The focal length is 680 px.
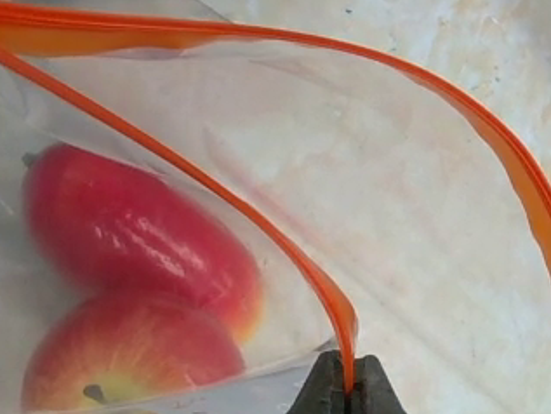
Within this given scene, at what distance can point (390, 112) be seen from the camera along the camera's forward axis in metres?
0.405

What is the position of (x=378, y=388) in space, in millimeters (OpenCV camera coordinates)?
(18, 32, 117)

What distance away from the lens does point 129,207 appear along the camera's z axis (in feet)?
0.955

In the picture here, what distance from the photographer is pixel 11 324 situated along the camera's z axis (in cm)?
31.1

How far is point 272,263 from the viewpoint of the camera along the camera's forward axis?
36.4cm

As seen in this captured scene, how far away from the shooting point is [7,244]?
31.5 centimetres

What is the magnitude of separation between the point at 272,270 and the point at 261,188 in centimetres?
4.4

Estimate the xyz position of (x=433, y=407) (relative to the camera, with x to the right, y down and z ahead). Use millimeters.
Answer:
(93, 118, 382)

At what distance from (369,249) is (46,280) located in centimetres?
17.2

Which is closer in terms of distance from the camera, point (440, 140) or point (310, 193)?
point (310, 193)

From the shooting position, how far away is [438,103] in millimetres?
418

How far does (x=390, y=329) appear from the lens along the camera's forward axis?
38.1cm

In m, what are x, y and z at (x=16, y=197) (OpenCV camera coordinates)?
(-0.115, -0.003, 0.319)

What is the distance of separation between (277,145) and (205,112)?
41 mm

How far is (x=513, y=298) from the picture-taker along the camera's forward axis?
0.415 metres

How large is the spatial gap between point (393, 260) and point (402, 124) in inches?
3.21

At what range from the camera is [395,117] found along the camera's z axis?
406mm

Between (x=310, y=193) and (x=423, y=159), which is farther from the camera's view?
(x=423, y=159)

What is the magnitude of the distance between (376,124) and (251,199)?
0.090 meters

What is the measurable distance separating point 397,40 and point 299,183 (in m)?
0.112
